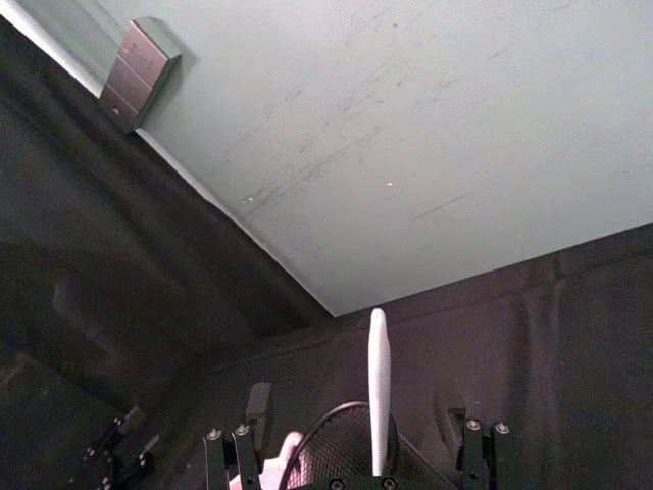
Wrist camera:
[request] quick q: the point at (389, 371) farther from cam than the point at (339, 146)? True or false?
[reply] False.
[request] quick q: the point at (235, 337) farther from cam than the point at (105, 425)? True or false?
[reply] True.
[request] quick q: the point at (216, 299) farther from cam than the point at (507, 347)? True or false?
[reply] True.
[request] What distance is the point at (201, 244) from the camera at?
[reply] Approx. 100 centimeters.
[request] What's the spatial distance between the point at (216, 299) and the point at (339, 146)?
[reply] Approx. 51 centimeters.
